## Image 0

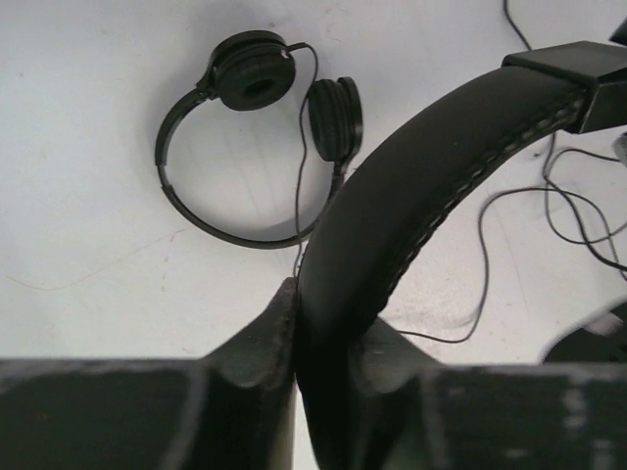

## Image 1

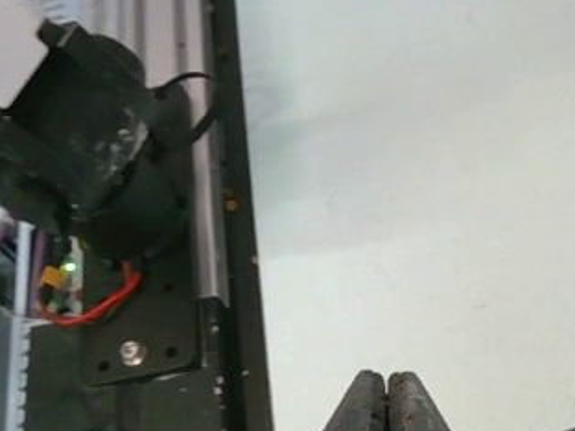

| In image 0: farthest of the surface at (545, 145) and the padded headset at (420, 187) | the surface at (545, 145) |
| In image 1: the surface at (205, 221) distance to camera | 49.2 cm |
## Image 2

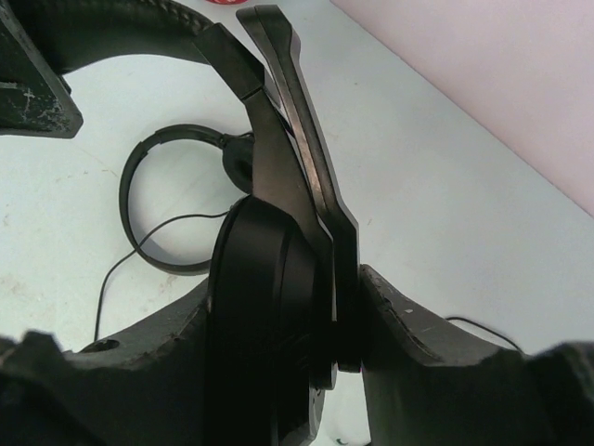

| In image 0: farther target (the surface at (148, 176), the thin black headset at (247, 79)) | the surface at (148, 176) |
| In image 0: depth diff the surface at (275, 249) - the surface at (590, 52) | 29.7 cm |
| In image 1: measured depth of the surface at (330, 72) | 52.4 cm |
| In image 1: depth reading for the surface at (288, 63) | 53.9 cm |
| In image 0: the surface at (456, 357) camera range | 43.2 cm |
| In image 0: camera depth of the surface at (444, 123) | 8.5 cm |
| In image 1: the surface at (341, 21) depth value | 54.3 cm |
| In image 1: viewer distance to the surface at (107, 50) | 39.5 cm |
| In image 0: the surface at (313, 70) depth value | 39.3 cm |
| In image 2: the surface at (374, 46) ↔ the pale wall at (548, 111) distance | 24.6 cm |
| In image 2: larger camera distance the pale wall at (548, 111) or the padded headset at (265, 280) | the pale wall |
